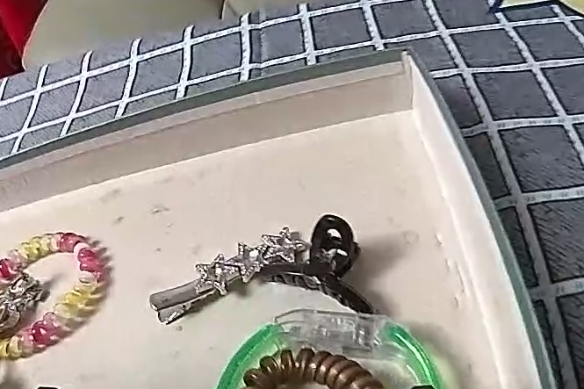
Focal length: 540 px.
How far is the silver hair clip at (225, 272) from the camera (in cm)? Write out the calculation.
Physical size ~ 6.4 cm
Edges: (154, 308), (300, 236)
Apparent size = sqrt((300 - 154)**2 + (308 - 236)**2) = 163 px
Depth = focal length * physical size / apparent size = 540 * 6.4 / 163 = 21.2 cm
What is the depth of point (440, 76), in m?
0.250
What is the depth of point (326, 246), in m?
0.190
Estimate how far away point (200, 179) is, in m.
0.252
